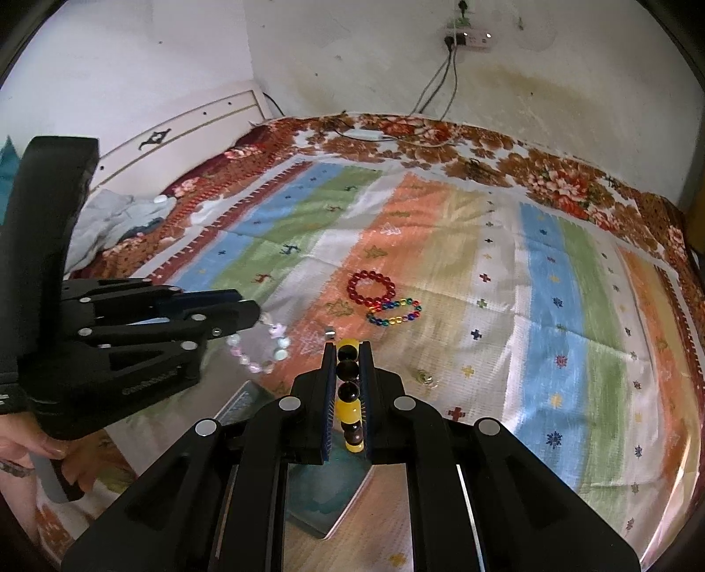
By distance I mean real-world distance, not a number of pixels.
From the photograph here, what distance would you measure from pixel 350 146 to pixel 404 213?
46.6 centimetres

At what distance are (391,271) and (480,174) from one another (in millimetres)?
505

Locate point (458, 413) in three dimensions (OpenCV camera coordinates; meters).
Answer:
(0.119, 0.140, 0.264)

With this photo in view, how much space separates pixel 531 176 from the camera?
66.4cm

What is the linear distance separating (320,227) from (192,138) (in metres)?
0.797

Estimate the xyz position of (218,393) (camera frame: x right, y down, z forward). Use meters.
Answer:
(-0.163, 0.128, 0.286)

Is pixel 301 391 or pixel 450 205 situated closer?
pixel 301 391

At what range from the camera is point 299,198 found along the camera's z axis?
618 mm

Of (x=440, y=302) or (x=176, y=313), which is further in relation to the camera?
(x=440, y=302)

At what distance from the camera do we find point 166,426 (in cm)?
24.5

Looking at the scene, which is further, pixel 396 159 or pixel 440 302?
pixel 396 159

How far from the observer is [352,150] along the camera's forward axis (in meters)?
0.829

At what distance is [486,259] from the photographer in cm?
43.3

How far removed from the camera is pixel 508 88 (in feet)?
2.102

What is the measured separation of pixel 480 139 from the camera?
2.542 feet

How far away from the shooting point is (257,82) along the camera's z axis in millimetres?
998

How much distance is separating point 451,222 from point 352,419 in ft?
1.633

